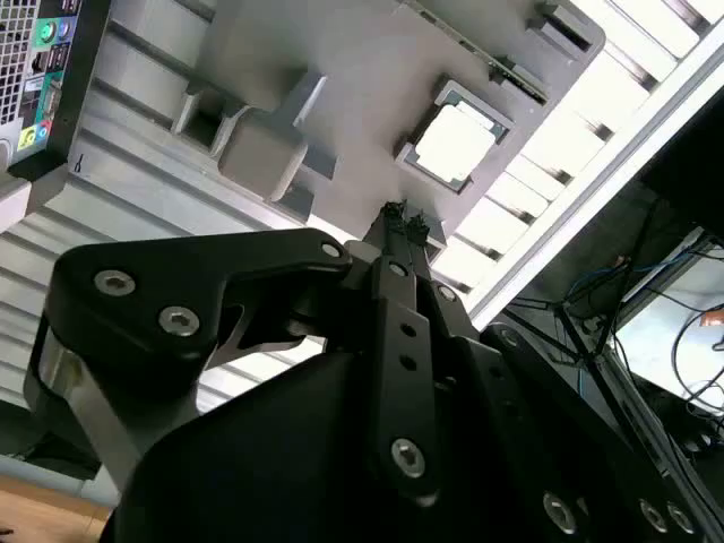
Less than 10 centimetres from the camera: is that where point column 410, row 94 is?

nope

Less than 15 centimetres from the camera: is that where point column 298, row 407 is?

yep

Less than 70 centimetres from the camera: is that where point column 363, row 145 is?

yep

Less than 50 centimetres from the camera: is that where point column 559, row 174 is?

yep

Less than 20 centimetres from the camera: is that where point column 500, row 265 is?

nope

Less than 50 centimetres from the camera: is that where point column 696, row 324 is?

nope

